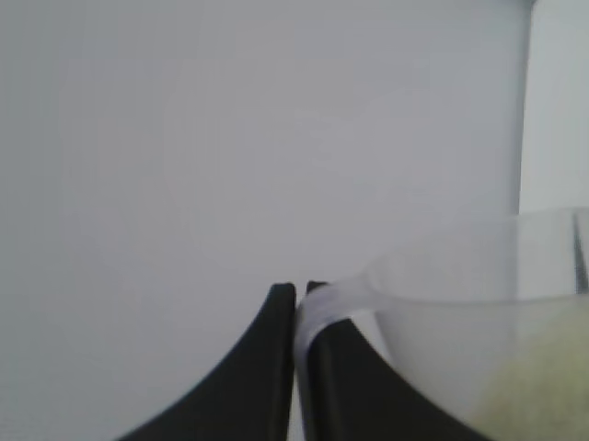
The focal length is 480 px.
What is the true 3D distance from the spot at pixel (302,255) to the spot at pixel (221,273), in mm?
About 81mm
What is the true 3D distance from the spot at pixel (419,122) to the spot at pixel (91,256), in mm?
About 369mm
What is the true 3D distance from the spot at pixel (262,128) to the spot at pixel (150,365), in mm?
About 257mm
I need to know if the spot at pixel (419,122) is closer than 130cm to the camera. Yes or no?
Yes
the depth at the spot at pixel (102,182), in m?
About 0.465m
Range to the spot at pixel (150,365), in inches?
About 17.4in
